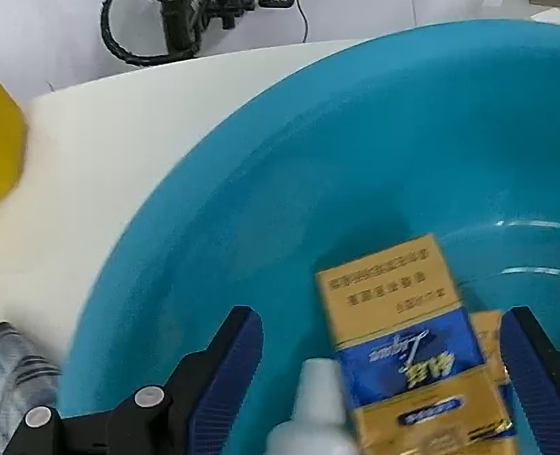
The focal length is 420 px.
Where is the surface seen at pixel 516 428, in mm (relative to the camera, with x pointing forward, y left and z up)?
(160, -106, -99)

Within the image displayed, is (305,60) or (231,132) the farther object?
(305,60)

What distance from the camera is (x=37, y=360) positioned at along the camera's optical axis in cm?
21.4

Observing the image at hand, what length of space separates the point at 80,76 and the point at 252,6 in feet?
1.923

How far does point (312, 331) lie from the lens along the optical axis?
184 mm

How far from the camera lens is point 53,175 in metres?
0.287

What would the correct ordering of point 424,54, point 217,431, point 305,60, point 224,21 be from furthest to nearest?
point 224,21 → point 305,60 → point 424,54 → point 217,431

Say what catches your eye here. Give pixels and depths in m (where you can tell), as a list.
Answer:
- checked cloth [1, 391]
- blue basin [382, 125]: 0.148 m

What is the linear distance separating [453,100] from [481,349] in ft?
0.326

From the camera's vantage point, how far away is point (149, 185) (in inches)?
10.33

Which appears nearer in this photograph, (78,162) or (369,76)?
(369,76)

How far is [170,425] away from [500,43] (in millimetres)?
164

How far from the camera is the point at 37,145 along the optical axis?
0.999 feet

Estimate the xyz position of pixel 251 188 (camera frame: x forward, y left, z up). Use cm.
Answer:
(14.2, 1.0, 1.3)

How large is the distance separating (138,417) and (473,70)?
0.153 metres

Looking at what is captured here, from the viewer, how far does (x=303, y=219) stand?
0.161 metres

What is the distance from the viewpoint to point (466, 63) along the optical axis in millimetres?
136

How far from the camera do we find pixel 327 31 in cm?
136.7
